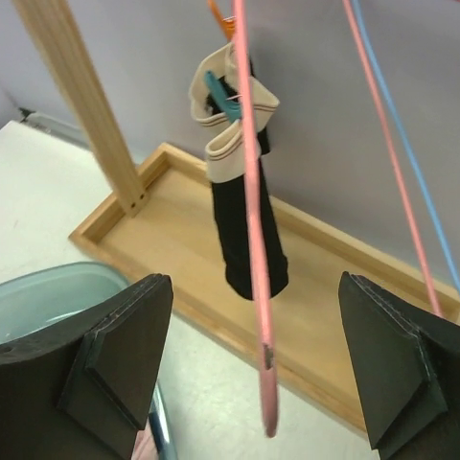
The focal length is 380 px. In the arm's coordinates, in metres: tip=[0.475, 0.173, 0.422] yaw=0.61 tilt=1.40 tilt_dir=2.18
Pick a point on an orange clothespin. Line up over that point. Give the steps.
Orange clothespin: at (226, 24)
Where the gripper would land: (250, 400)
Error right in the picture ≈ -0.026 m
Error up in the picture ≈ 0.307 m
Picture right, in the arm's axes = (cos(yaw), sin(yaw)) = (cos(0.61), sin(0.61)) = (0.820, 0.573)
Picture up, in the arm's axes = (-sin(yaw), cos(yaw)) = (-0.573, 0.820)
Move = error right * picture right + error up * picture up = -0.026 * (0.820, 0.573) + 0.307 * (-0.573, 0.820) = (-0.197, 0.237) m
Target = tip + move = (0.475, 0.173) + (-0.197, 0.237) = (0.278, 0.410) m
Length of the move = sqrt((-0.197)^2 + 0.237^2) = 0.308 m
Lined up to begin with (within 0.02 m)? 0.308 >= 0.02, so no
